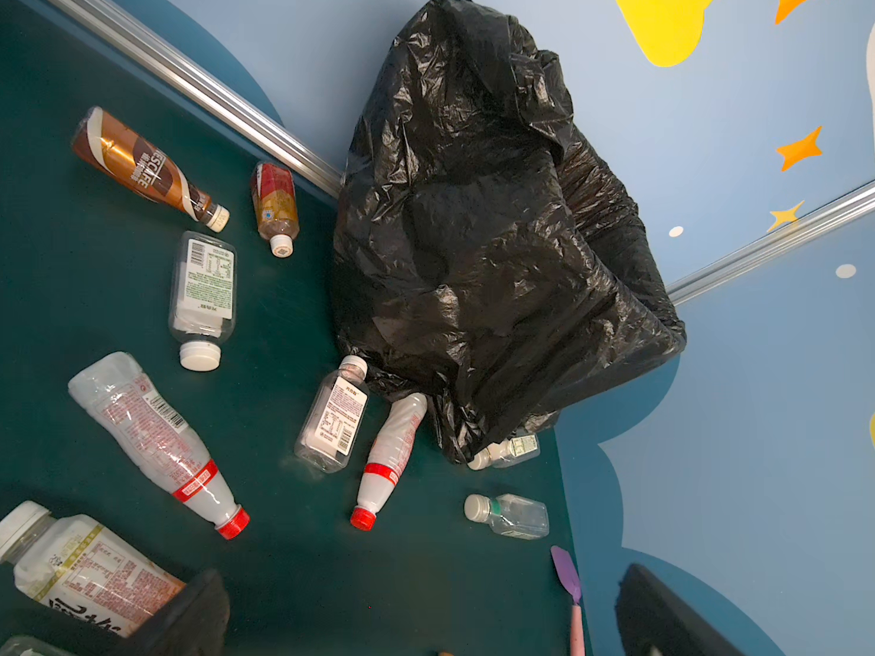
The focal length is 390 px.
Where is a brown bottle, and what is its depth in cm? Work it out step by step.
Location: (118, 152)
Edges: (138, 194), (165, 155)
Size in the image = sqrt((165 - 138)^2 + (194 - 155)^2) = 47 px
True size ≈ 5.3 cm
Depth = focal length * true size / size in the image = 390 * 5.3 / 47 = 44.0 cm
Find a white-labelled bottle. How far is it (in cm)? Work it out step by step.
Location: (111, 388)
Edges: (91, 365), (243, 528)
Size in the image = sqrt((243 - 91)^2 + (528 - 365)^2) = 223 px
True size ≈ 20.2 cm
Depth = focal length * true size / size in the image = 390 * 20.2 / 223 = 35.3 cm
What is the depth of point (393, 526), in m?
0.563
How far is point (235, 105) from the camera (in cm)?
55.3
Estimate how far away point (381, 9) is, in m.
0.489
